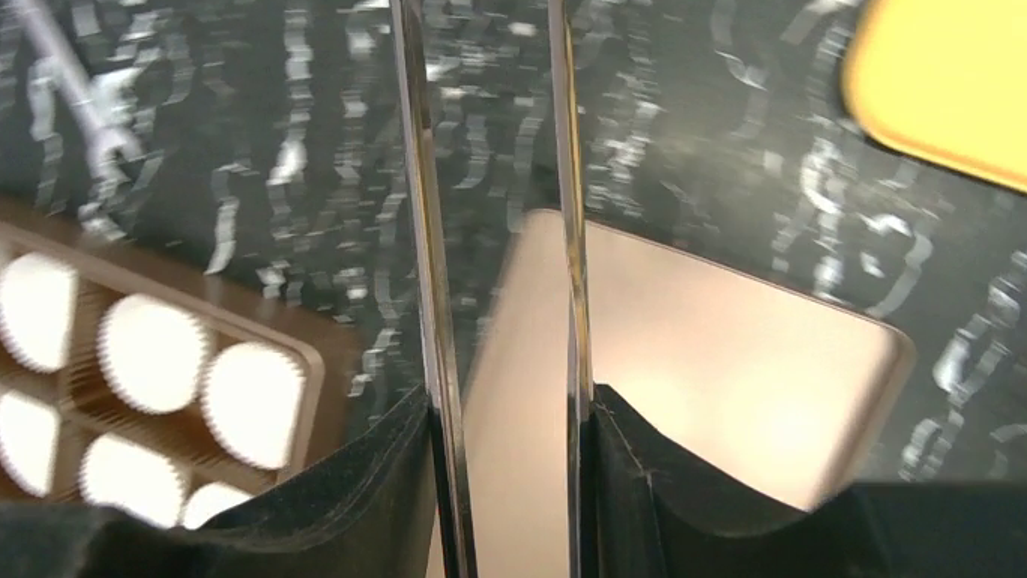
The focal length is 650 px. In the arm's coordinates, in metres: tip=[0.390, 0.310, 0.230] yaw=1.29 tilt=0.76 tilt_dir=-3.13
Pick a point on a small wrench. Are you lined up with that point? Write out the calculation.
Small wrench: pixel (105, 138)
Spot straight below the gripper: (615, 288)
Error right in the picture: about -0.317 m
Error up in the picture: about 0.086 m
Picture right, in the arm's axes = (cos(yaw), sin(yaw)) = (cos(1.29), sin(1.29)) = (0.277, 0.961)
Picture up, in the arm's axes = (-sin(yaw), cos(yaw)) = (-0.961, 0.277)
Move = error right * picture right + error up * picture up = -0.317 * (0.277, 0.961) + 0.086 * (-0.961, 0.277) = (-0.170, -0.281) m
Target = tip + move = (0.390, 0.310) + (-0.170, -0.281) = (0.220, 0.029) m
Length of the move = sqrt((-0.170)^2 + (-0.281)^2) = 0.328 m
Lined up (within 0.02 m)? 0.328 >= 0.02, so no
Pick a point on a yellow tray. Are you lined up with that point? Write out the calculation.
Yellow tray: pixel (999, 72)
Spot straight below the gripper: (615, 288)
Error right in the picture: about 0.169 m
Error up in the picture: about 0.102 m
Picture right, in the arm's axes = (cos(yaw), sin(yaw)) = (cos(1.29), sin(1.29)) = (0.277, 0.961)
Picture up, in the arm's axes = (-sin(yaw), cos(yaw)) = (-0.961, 0.277)
Move = error right * picture right + error up * picture up = 0.169 * (0.277, 0.961) + 0.102 * (-0.961, 0.277) = (-0.051, 0.191) m
Target = tip + move = (0.390, 0.310) + (-0.051, 0.191) = (0.339, 0.501) m
Length of the move = sqrt((-0.051)^2 + 0.191^2) = 0.198 m
Lined up (within 0.02 m)? 0.198 >= 0.02, so no
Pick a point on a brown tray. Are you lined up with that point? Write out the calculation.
Brown tray: pixel (123, 270)
Spot straight below the gripper: (615, 288)
Error right in the picture: about -0.269 m
Error up in the picture: about 0.009 m
Picture right, in the arm's axes = (cos(yaw), sin(yaw)) = (cos(1.29), sin(1.29)) = (0.277, 0.961)
Picture up, in the arm's axes = (-sin(yaw), cos(yaw)) = (-0.961, 0.277)
Move = error right * picture right + error up * picture up = -0.269 * (0.277, 0.961) + 0.009 * (-0.961, 0.277) = (-0.083, -0.256) m
Target = tip + move = (0.390, 0.310) + (-0.083, -0.256) = (0.307, 0.054) m
Length of the move = sqrt((-0.083)^2 + (-0.256)^2) = 0.269 m
Lined up (within 0.02 m)? 0.269 >= 0.02, so no
